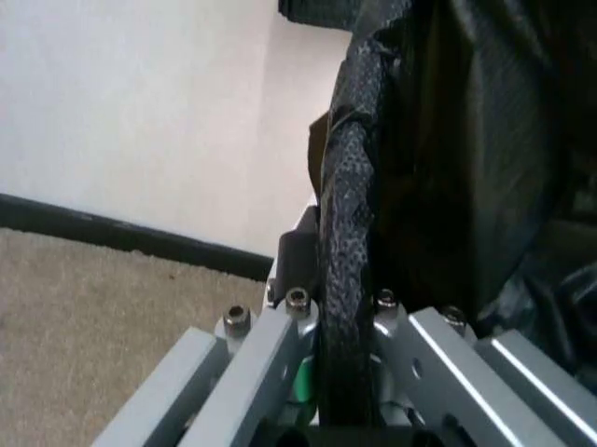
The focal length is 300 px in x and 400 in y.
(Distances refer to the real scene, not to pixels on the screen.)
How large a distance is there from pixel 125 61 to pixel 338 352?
1.463 feet

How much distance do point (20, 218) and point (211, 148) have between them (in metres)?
0.350

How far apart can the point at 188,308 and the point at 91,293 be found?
0.157m

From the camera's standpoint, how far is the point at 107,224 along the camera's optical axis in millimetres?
542

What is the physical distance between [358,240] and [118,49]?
0.436 meters

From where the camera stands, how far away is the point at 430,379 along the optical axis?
73mm

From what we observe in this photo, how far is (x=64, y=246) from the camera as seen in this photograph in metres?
0.531

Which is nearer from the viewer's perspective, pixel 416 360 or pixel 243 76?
pixel 416 360

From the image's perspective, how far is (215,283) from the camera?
1.961ft

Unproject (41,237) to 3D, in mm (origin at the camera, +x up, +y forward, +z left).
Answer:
(-16, 525, 453)

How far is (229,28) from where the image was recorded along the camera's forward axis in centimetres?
39.1

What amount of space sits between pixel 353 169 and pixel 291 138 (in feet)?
1.292

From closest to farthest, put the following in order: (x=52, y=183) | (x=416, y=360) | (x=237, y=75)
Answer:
(x=416, y=360) < (x=237, y=75) < (x=52, y=183)

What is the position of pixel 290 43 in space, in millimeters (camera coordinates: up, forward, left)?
(186, 407, 10)

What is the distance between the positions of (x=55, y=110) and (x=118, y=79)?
107mm

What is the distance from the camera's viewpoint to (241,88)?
1.421ft

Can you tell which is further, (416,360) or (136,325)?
(136,325)

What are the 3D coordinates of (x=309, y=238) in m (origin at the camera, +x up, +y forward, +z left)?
(-0.004, 0.118, -0.004)

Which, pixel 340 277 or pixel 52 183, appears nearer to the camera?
pixel 340 277

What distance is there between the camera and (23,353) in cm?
41.8

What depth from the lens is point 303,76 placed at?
431 millimetres

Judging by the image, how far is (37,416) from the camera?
1.263ft

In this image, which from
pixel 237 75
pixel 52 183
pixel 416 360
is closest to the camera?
pixel 416 360
